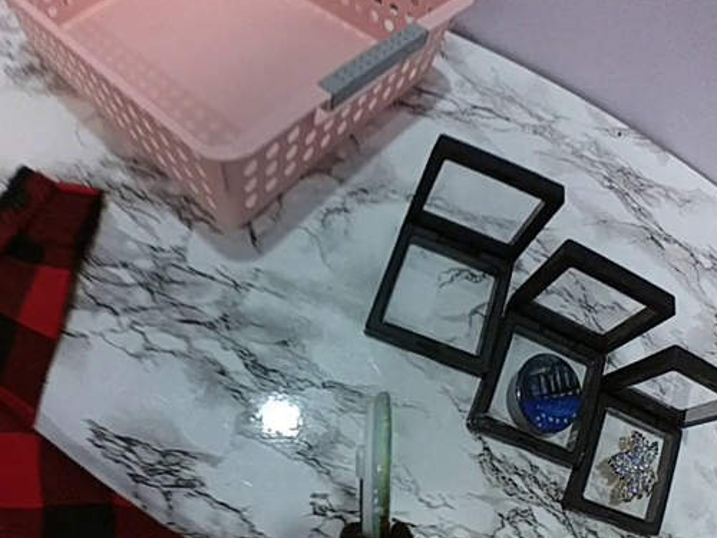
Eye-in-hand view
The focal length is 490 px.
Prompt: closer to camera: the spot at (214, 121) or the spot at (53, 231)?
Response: The spot at (53, 231).

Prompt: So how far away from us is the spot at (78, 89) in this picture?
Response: 11.6 inches.

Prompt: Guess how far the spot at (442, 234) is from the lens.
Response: 11.1 inches.

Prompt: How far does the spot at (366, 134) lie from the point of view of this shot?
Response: 12.4 inches.

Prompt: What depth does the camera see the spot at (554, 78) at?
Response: 14.6 inches.

